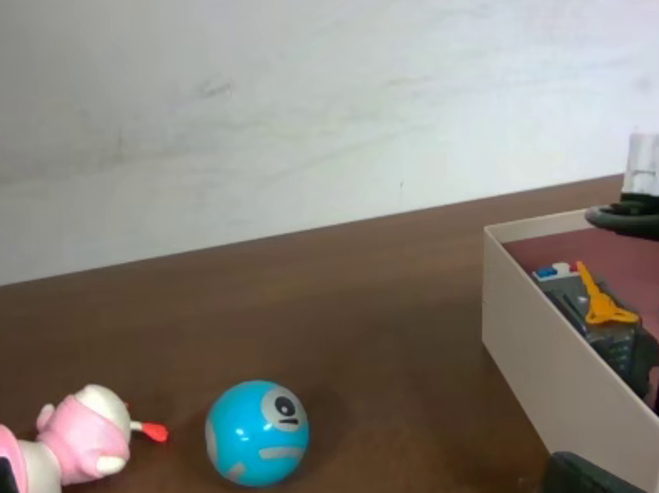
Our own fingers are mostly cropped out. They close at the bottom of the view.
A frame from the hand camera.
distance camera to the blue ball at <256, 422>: 29 cm
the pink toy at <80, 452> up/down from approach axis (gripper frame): down: 15 cm
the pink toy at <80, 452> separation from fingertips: 26 cm
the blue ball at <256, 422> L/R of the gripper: left
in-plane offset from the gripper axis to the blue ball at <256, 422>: left: 2 cm / down: 12 cm
